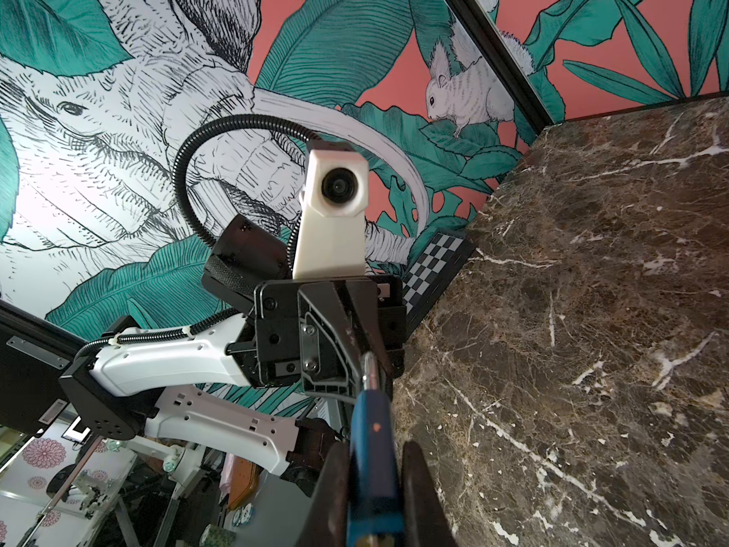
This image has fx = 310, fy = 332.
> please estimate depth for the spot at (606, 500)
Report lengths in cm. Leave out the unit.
26.7
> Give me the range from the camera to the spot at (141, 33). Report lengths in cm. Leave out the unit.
54.4
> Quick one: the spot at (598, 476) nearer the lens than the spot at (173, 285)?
Yes
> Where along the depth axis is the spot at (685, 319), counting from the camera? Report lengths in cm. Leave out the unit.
29.8
